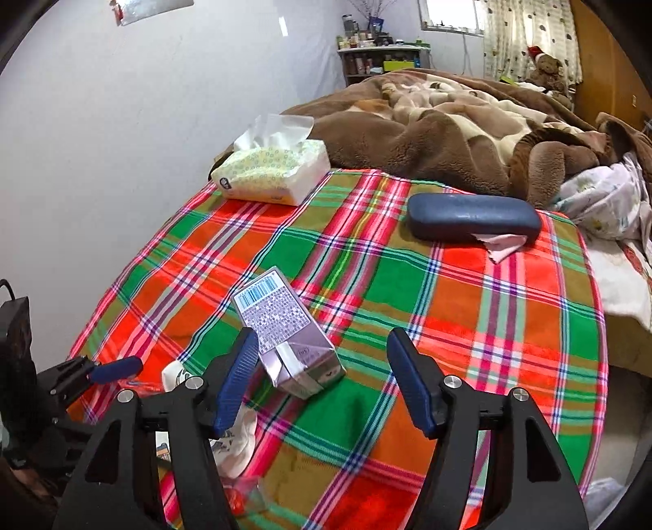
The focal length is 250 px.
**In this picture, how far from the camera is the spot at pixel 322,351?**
It's 12.5 centimetres away.

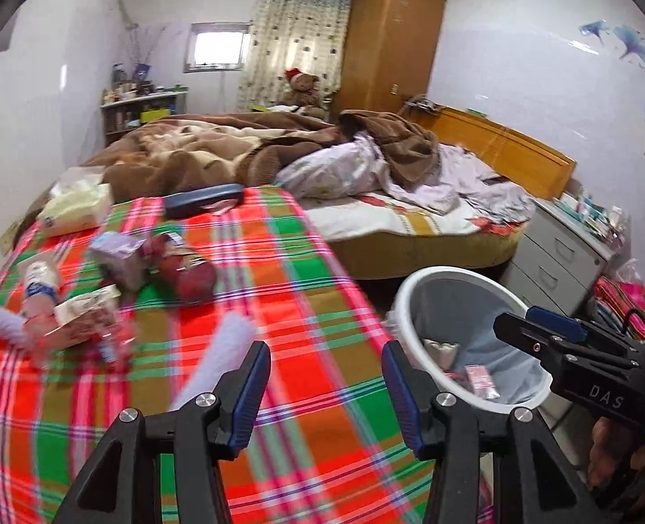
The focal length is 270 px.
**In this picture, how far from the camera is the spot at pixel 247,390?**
It's 8.2 centimetres away.

